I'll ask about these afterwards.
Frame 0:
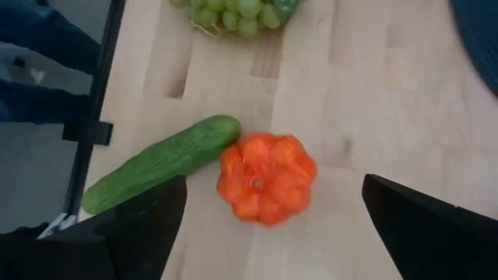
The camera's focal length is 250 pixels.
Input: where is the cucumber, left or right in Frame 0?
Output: Left
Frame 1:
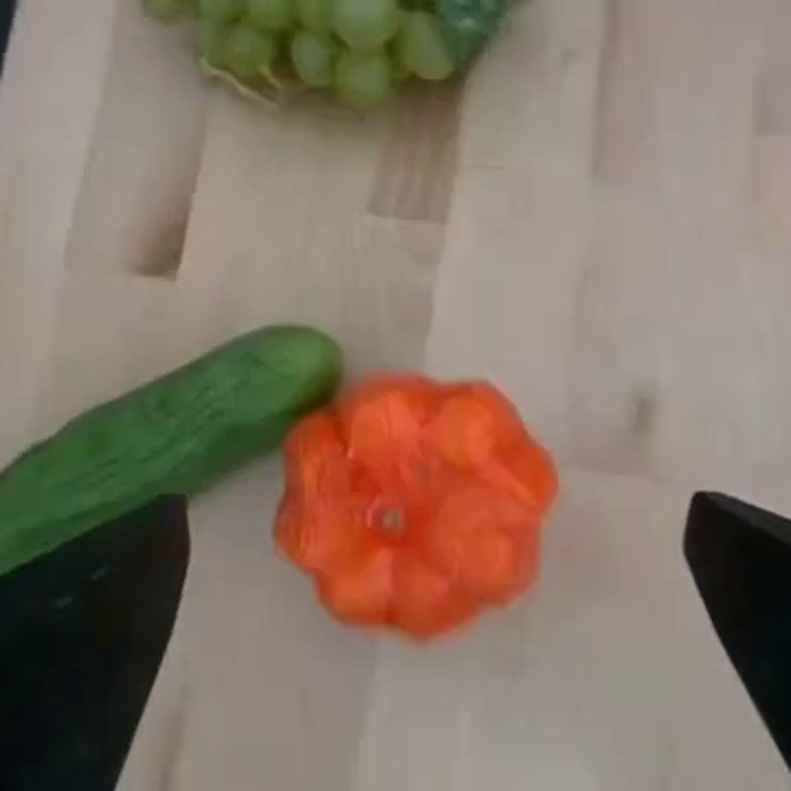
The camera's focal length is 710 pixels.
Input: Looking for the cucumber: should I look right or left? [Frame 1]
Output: Left
